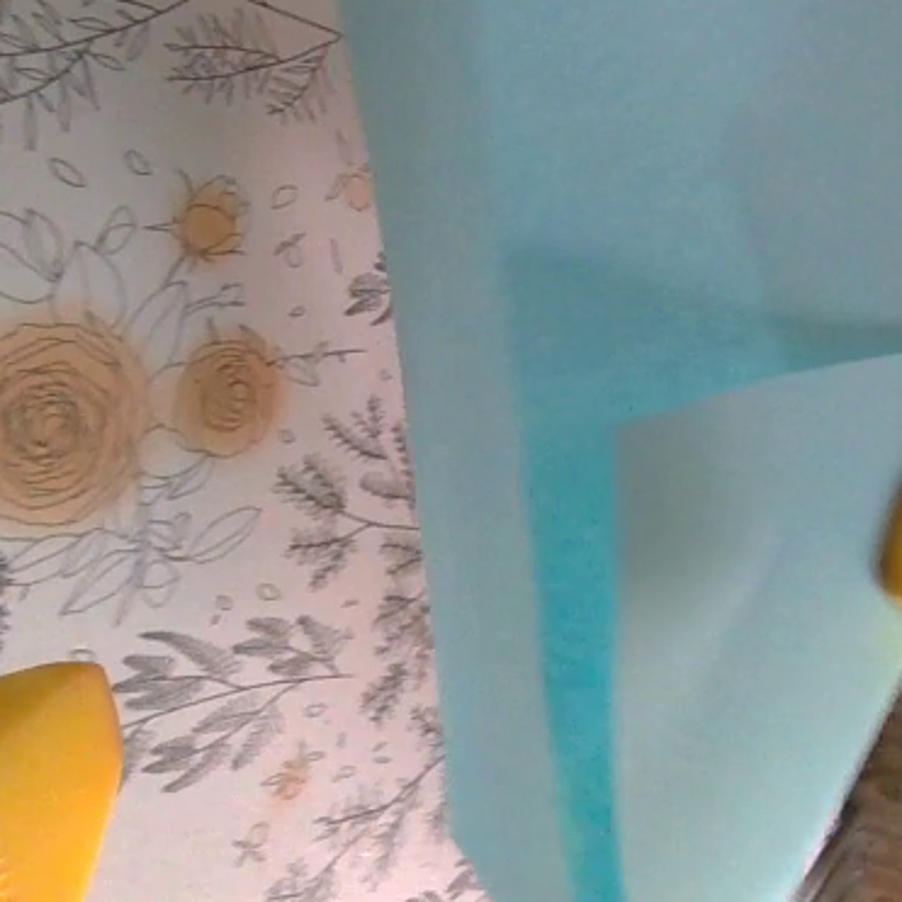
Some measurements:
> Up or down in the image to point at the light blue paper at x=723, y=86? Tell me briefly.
Up, in its own frame.
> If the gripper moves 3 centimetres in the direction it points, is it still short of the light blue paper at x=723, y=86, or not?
yes
